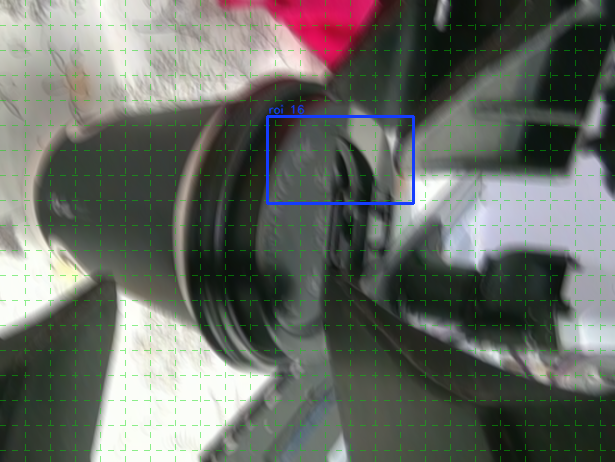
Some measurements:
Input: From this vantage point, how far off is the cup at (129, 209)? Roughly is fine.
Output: 0.15m
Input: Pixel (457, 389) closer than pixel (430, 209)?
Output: Yep
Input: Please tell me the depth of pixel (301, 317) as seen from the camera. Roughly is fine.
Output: 0.15m
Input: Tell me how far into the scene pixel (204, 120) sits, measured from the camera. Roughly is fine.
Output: 0.14m
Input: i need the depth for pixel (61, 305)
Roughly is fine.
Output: 0.11m
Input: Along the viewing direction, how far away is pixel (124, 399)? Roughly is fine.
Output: 0.26m
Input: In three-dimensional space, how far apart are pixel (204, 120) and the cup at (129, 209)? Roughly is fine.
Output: 0.03m
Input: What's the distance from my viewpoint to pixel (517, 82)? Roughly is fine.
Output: 0.20m
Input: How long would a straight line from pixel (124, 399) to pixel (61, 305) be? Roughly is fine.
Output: 0.16m
